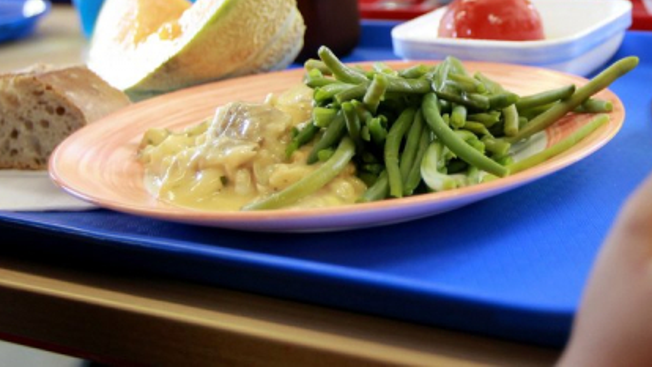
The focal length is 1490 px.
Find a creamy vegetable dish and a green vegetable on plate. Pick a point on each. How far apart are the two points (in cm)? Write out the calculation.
Creamy vegetable dish: at (240, 158), depth ≈ 60.8 cm
Green vegetable on plate: at (429, 126), depth ≈ 62.6 cm
Difference across the image ≈ 7.8 cm
Depth difference = 62.6 − 60.8 = 1.8 cm
Straight-line distance = √(difference across the image² + depth difference²) = √(7.8² + 1.8²) = 8.0 cm
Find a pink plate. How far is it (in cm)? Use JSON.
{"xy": [126, 189], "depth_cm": 61.5}
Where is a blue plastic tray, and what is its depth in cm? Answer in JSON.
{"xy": [493, 235], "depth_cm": 57.0}
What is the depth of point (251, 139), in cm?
62.1
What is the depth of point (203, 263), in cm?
55.0
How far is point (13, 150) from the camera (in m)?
0.685
